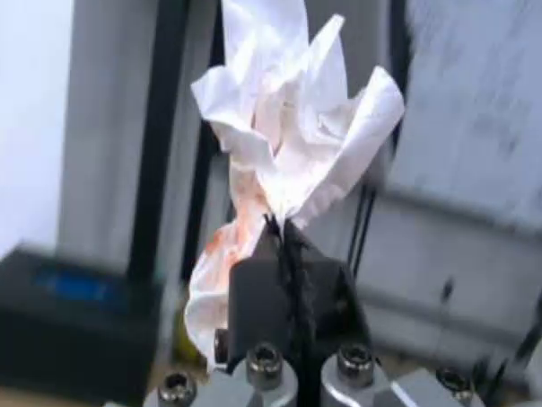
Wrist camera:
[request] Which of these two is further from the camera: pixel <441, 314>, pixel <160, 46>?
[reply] Pixel <441, 314>
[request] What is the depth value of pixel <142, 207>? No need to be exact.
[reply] About 71 centimeters
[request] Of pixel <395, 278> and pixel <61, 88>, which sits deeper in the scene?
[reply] Pixel <395, 278>
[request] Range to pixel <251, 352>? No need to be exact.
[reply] About 10 centimeters
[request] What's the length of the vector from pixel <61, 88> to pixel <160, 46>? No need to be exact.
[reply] About 16 centimeters
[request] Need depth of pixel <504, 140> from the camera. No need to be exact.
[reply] About 263 centimeters
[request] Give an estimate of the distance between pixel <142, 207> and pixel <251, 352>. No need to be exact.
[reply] About 65 centimeters
